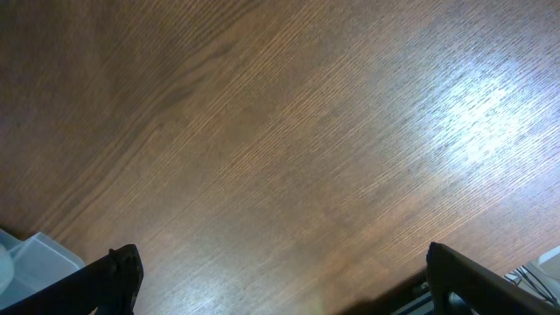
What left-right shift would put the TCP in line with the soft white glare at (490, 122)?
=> right: 191 millimeters
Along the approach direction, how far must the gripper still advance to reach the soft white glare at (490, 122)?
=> 173 millimeters
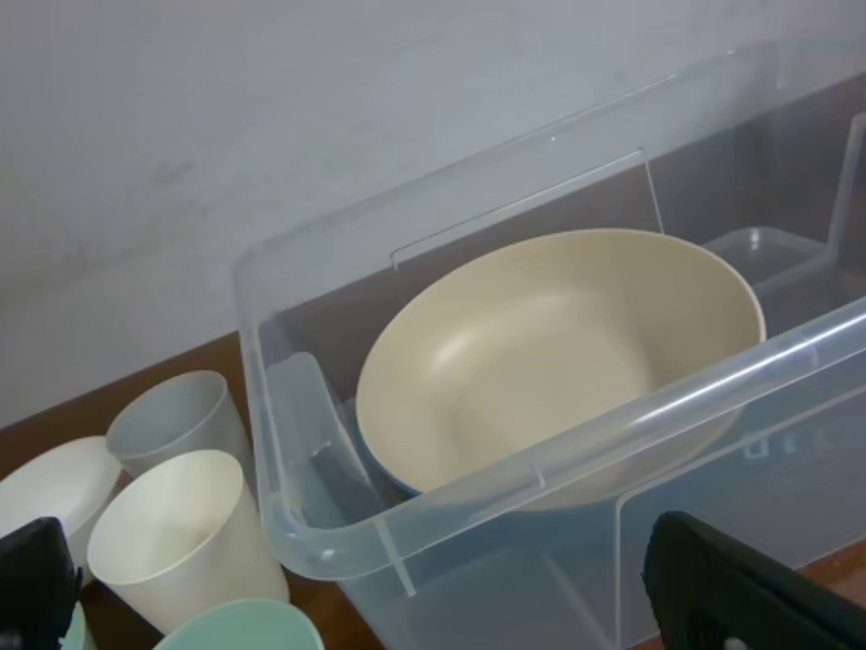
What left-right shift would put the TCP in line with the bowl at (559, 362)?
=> right: 116 millimeters
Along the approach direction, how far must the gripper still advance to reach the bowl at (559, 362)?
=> 246 millimeters
